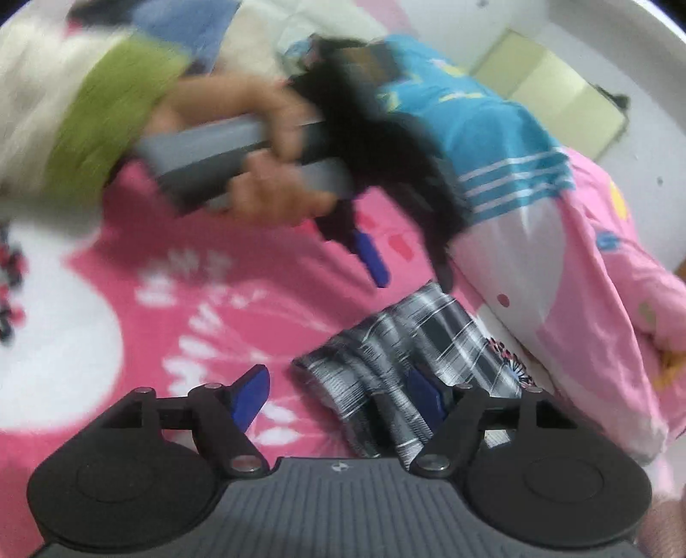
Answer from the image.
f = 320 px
<question>i need the depth for the spot at (385, 244)
In cm, please.</question>
<answer>Approximately 40.0 cm.</answer>
<question>Guess how far the quilt located at (557, 257) is from the lens. In cm, please.</question>
<answer>Its depth is about 34.9 cm.</answer>
<question>Let me know the depth of the spot at (375, 28). In cm, please.</question>
<answer>About 106.3 cm from the camera.</answer>
<question>What's the spatial distance between the spot at (335, 282) and the quilt located at (557, 257) (cm)?</question>
<answer>It comes to 30.4 cm.</answer>
<question>the depth at the spot at (335, 282) (cm)?</question>
<answer>The depth is 26.9 cm.</answer>
<question>I want to know how far the spot at (159, 208) is from the camera. In cm, please.</question>
<answer>It's about 20.1 cm away.</answer>
<question>Need depth of the spot at (479, 144) from the camera. In cm, please.</question>
<answer>Roughly 41.4 cm.</answer>
<question>How far into the scene is the spot at (182, 185), counting from the camera (cm)?</question>
<answer>I'd say 11.8 cm.</answer>
